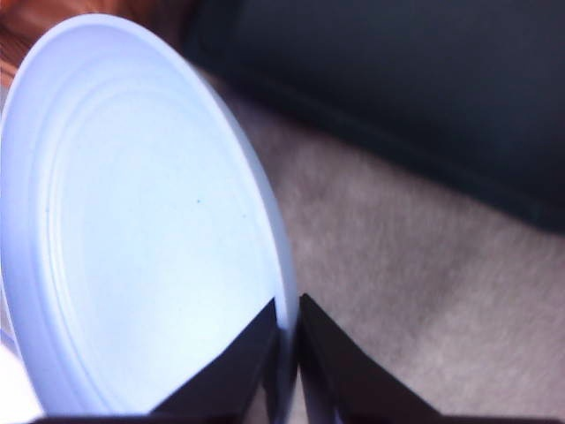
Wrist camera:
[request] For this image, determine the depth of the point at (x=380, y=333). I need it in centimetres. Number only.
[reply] 21.6
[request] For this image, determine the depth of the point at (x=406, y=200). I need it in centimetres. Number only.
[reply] 21.8
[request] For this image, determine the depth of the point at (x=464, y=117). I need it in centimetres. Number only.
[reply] 21.0
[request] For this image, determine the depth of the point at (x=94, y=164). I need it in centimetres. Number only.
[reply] 18.1
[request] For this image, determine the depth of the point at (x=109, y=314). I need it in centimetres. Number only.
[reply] 19.2
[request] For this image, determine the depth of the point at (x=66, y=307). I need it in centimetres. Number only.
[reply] 21.3
